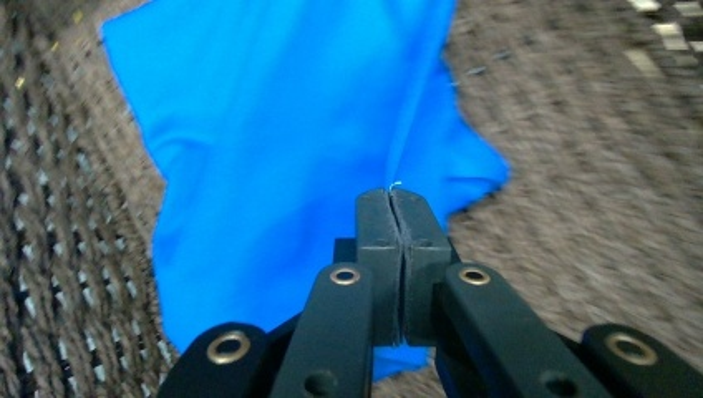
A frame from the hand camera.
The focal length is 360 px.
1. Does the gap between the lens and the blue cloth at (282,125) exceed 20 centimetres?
No.
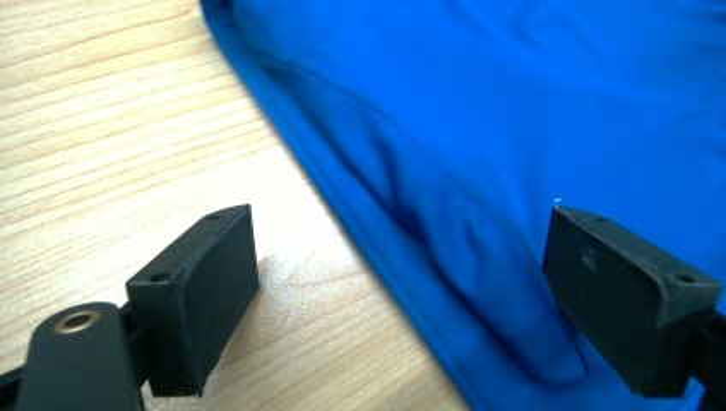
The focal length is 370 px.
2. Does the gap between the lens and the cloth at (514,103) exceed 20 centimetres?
No.
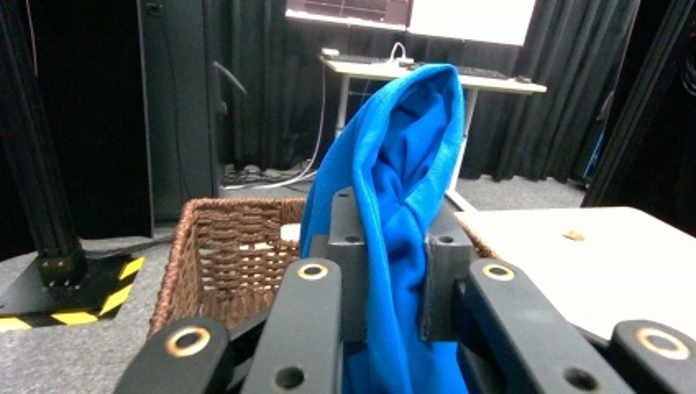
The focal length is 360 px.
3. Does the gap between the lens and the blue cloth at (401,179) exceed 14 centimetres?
No.
